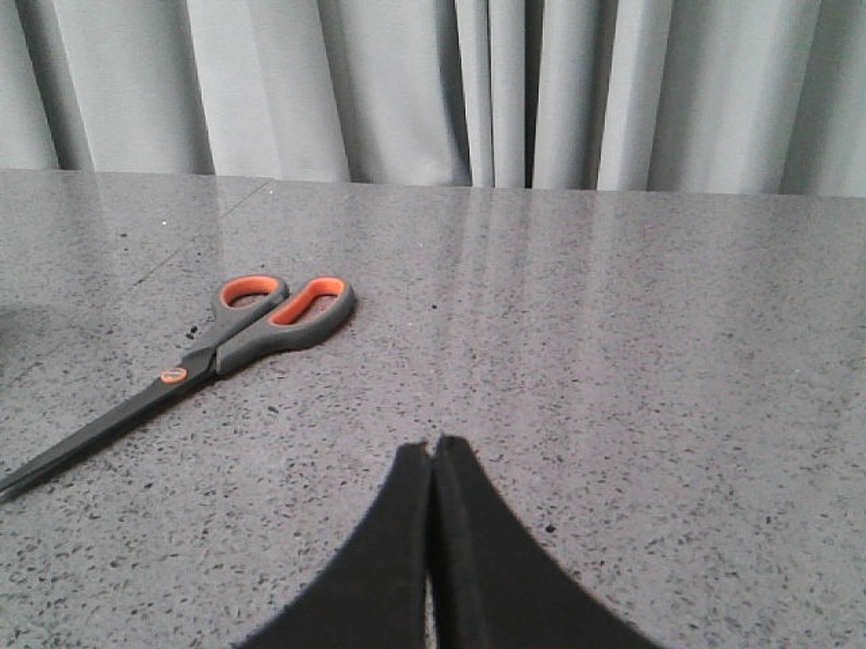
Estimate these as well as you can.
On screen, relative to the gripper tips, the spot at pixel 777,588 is lower.
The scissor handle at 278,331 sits 0.32 metres from the camera.
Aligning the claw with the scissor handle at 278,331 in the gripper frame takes 0.08 metres to the left and 0.05 metres down.
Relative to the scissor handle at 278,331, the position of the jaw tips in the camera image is lower.
